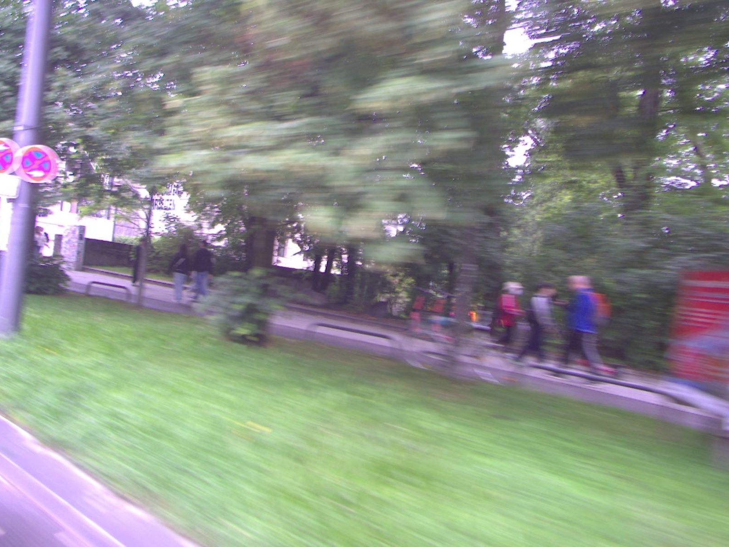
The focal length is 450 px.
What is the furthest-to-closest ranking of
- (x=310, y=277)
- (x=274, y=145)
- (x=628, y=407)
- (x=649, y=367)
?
(x=310, y=277), (x=649, y=367), (x=628, y=407), (x=274, y=145)

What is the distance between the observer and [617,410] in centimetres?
554

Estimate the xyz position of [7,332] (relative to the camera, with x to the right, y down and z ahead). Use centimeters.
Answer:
(-415, 66, 510)

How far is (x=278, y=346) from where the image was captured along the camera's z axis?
7054 mm

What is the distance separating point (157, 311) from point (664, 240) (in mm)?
11710

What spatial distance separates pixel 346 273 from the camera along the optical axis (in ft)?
56.9

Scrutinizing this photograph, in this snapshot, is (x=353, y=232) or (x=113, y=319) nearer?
(x=353, y=232)

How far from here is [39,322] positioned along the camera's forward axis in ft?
20.6

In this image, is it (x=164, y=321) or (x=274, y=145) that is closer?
(x=274, y=145)

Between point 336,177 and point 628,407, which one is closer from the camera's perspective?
point 336,177

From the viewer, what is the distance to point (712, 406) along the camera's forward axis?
13.2 feet

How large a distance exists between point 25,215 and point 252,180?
12.1 ft

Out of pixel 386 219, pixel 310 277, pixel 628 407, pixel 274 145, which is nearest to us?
pixel 386 219

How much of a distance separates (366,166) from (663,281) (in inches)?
354

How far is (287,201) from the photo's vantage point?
14.2 feet

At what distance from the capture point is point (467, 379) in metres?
6.40

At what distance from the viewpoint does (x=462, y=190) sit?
3736 mm

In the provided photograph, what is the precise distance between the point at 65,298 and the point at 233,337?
5589 mm

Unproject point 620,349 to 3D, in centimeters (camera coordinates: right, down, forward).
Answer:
(722, 208, 1283)

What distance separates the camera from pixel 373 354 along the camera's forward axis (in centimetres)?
748

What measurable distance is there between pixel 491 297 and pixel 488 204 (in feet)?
31.3

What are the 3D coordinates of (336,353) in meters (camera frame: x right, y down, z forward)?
(-0.45, 1.25, 7.25)

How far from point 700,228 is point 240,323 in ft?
33.6
